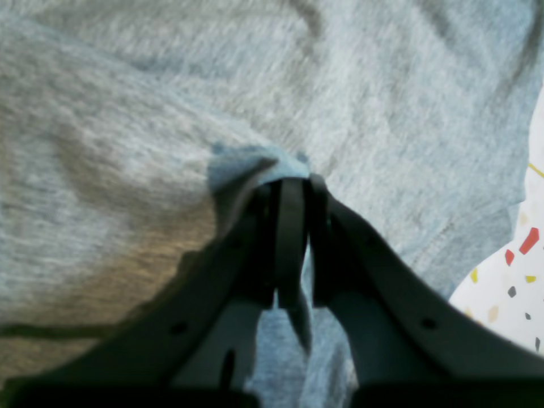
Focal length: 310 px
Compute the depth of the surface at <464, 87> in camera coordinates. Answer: ~173 mm
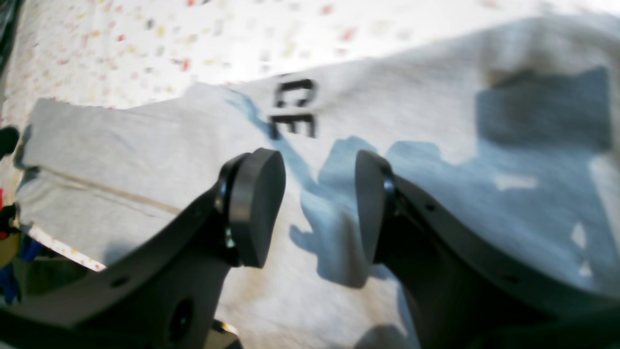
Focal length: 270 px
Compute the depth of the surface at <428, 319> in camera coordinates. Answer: ~72 mm
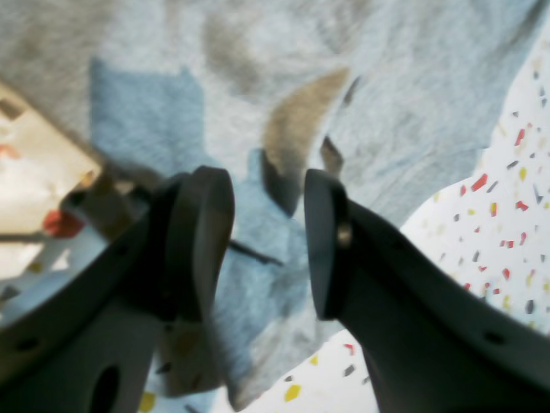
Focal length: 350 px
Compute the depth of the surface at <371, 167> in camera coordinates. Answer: ~222 mm
